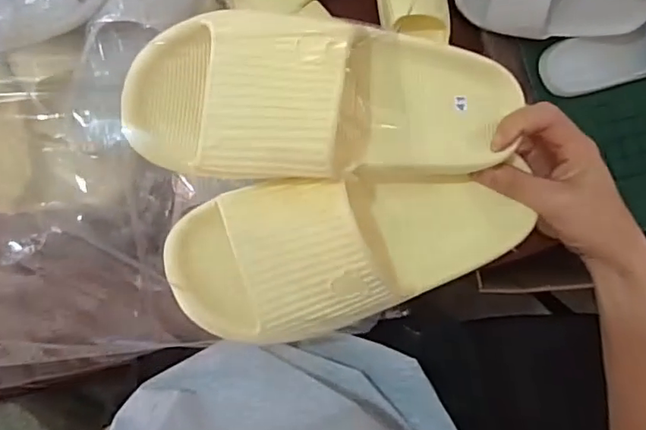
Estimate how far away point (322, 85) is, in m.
0.311
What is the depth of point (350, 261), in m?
0.324
